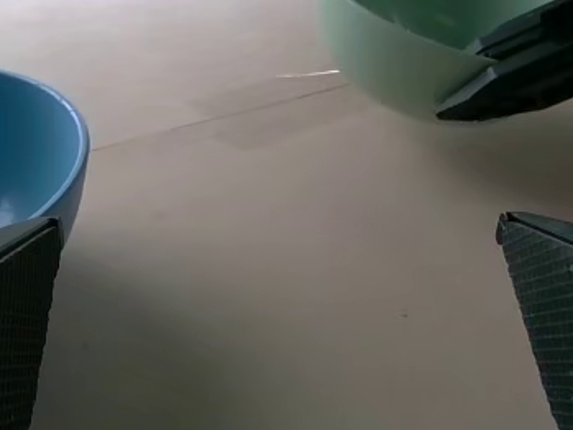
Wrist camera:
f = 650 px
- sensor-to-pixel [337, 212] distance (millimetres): 281
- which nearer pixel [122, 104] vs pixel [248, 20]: pixel [122, 104]
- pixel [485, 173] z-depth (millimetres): 310
